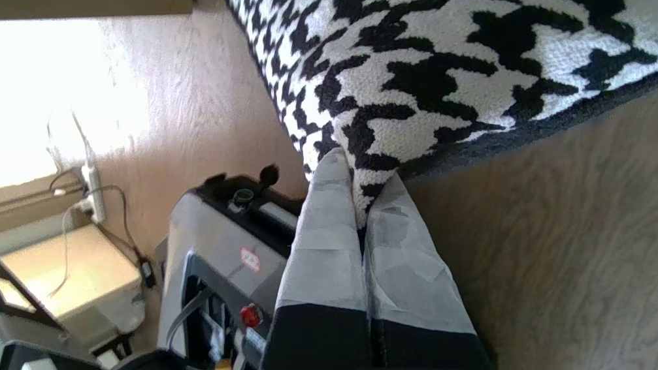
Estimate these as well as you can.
the power strip at pixel (95, 196) distance from the spot at pixel (477, 256) (inches): 54.2
range to the grey machine at pixel (214, 260) (inches): 20.9
viewer distance to the power strip at pixel (95, 196) (inches): 58.1
real distance the grey machine at pixel (214, 260) to the spot at pixel (166, 49) (inches): 23.8
the spot at pixel (477, 256) distance from viewpoint (inches): 22.7
